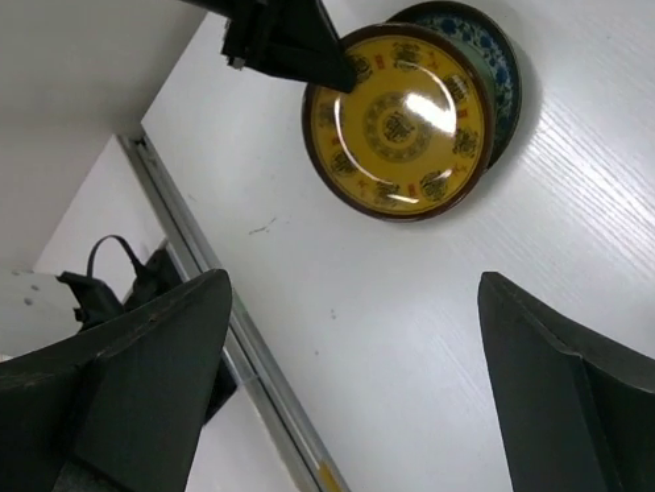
camera depth of the teal plate at (x=496, y=50) ... 36.2 cm
lens-to-point (x=227, y=252) distance ... 56.3 cm
depth of the yellow plate at (x=398, y=120) ... 39.5 cm
point (x=538, y=381) z-depth ... 9.2 cm
lens-to-point (x=351, y=220) distance ... 46.3 cm
camera-to-point (x=181, y=305) distance ... 11.7 cm
